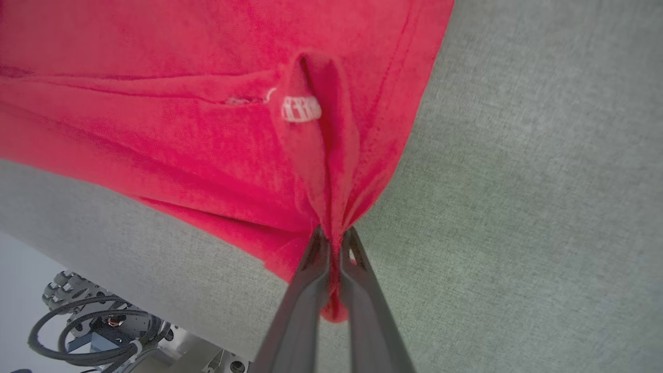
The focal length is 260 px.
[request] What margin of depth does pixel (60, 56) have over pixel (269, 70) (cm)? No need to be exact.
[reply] About 2 cm.
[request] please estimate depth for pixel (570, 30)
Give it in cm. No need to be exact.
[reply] About 11 cm.
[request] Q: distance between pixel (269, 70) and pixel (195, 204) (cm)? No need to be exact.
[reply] About 8 cm.
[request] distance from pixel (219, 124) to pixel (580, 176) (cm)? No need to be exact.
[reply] About 19 cm.
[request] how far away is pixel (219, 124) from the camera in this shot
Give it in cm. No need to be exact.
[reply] About 14 cm.
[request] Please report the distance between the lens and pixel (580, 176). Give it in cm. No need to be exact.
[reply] About 12 cm.
